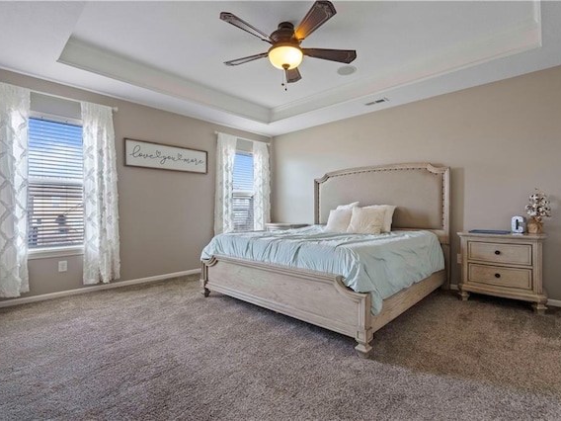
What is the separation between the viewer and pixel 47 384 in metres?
1.75

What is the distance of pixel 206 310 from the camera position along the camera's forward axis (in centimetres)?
295

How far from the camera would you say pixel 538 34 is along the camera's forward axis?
8.38ft

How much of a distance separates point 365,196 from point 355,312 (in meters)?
2.59

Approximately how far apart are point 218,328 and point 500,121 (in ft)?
12.4

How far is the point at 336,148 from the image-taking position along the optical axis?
4.85 m

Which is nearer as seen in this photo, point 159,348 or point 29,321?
point 159,348

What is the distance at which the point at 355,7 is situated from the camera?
7.99ft

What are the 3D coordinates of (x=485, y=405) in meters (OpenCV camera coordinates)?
(1.07, 1.02, 1.48)

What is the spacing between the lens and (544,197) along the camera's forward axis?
9.68ft

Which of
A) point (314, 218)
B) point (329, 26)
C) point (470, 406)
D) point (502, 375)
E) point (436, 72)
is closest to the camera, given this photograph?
point (470, 406)

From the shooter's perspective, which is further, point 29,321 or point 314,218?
point 314,218

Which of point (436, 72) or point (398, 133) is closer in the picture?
point (436, 72)

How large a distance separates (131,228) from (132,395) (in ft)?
9.26

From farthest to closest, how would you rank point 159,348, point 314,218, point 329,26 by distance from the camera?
point 314,218, point 329,26, point 159,348

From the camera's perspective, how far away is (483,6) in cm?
239

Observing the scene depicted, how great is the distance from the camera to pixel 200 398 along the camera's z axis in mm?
1602

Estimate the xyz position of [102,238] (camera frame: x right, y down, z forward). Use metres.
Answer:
(-2.24, 0.35, 3.71)

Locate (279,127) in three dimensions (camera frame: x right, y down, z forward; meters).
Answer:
(-0.02, -1.52, 5.32)

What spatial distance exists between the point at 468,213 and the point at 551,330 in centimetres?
149

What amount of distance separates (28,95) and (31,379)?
2960 millimetres

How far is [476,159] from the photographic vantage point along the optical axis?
3.43 meters

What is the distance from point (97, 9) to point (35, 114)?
1595mm
